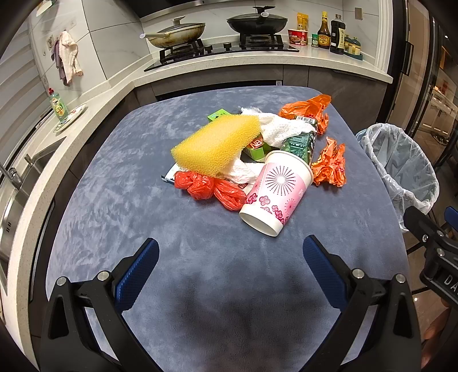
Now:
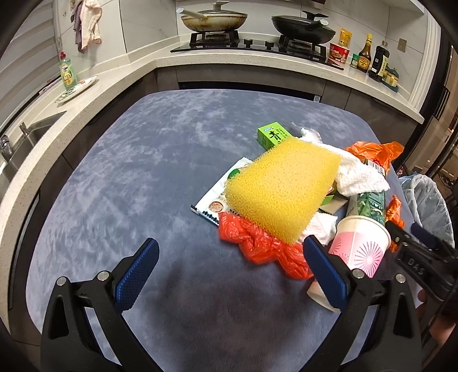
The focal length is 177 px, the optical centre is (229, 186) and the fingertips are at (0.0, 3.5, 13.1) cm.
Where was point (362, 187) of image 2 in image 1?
[285, 135]
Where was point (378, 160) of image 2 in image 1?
[311, 115]
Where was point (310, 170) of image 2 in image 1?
[229, 130]
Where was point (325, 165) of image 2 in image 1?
[242, 125]
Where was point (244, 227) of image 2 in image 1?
[187, 175]
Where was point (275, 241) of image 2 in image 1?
[204, 178]
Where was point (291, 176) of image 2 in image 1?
[212, 136]
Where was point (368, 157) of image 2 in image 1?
[299, 114]
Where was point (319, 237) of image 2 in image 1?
[248, 177]
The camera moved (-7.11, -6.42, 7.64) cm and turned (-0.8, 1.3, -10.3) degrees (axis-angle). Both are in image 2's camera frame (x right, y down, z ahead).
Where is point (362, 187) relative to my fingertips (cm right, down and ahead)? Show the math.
In image 1: (285, 135)
Lens distortion: too large to triangulate
Depth by eye ~ 16.7 cm
Right of the camera ~ 15.9 cm
Down from the camera ~ 0.2 cm
From the fingertips = (right, down, depth) - fingertips = (15.9, 0.2, 16.7) - (0.0, 3.5, 13.1) = (15.9, -3.3, 3.6) cm
If I closed now, would that point be between the fingertips? no
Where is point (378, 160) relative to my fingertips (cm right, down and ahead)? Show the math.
In image 1: (311, 115)
Lens distortion: too large to triangulate
Depth by eye ~ 19.7 cm
Right of the camera ~ 22.9 cm
Down from the camera ~ -3.9 cm
From the fingertips = (right, down, depth) - fingertips = (22.9, -3.9, 19.7) - (0.0, 3.5, 13.1) = (22.9, -7.4, 6.6) cm
If I closed now, would that point be between the fingertips? no
